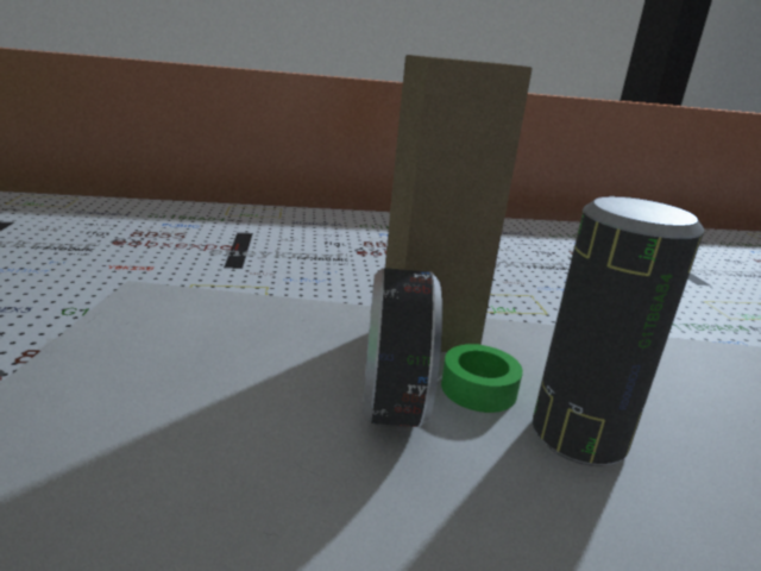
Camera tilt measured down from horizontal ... 24 degrees
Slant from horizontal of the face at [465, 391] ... 90 degrees
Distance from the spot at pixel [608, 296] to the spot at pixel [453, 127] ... 13.4 cm
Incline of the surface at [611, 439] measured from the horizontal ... 90 degrees
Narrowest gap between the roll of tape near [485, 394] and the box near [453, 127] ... 2.2 cm
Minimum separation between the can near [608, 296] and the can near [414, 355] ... 6.2 cm
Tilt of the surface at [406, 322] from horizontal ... 45 degrees
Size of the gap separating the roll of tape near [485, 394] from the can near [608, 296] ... 1.5 cm
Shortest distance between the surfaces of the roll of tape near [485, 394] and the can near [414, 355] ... 1.4 cm
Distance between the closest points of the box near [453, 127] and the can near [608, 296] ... 7.4 cm
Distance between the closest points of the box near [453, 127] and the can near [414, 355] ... 1.8 cm
